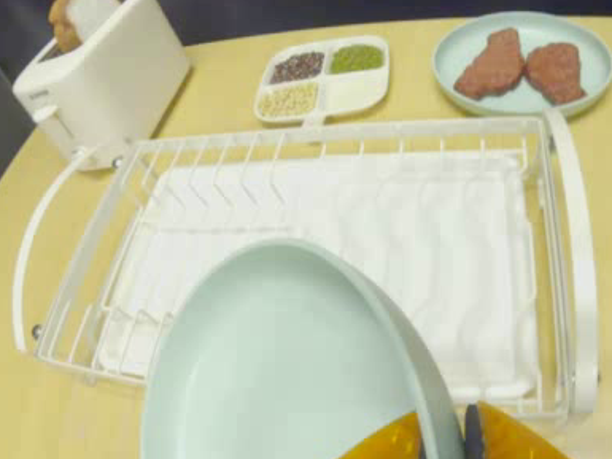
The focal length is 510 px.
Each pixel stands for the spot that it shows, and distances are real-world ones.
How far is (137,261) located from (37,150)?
0.392 m

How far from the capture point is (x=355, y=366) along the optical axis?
0.585 ft

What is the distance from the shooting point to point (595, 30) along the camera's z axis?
549 millimetres

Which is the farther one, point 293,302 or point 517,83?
point 517,83

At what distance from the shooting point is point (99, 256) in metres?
0.499

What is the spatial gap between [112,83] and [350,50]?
297 mm

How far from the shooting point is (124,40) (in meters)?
0.518

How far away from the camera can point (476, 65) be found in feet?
1.707

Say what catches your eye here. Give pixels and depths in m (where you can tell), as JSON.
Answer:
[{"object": "dish rack", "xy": [375, 150]}, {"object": "plate", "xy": [264, 388], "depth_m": 0.209}, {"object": "toaster", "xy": [105, 80], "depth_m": 0.500}, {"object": "divided tray", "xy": [325, 80], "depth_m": 0.569}]

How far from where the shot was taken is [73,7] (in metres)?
0.474

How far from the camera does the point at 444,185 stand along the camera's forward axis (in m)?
0.424

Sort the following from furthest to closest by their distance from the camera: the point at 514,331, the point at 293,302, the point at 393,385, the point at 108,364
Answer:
1. the point at 108,364
2. the point at 514,331
3. the point at 293,302
4. the point at 393,385

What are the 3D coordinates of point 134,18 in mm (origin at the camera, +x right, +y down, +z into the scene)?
(-219, -270, 528)

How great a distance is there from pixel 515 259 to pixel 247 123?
0.357m

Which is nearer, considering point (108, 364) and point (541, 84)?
point (108, 364)

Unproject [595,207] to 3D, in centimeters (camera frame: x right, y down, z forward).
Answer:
(23.9, -2.0, 37.8)

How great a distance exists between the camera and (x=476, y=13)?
67.6 cm

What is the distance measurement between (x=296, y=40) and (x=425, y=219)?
1.436 feet
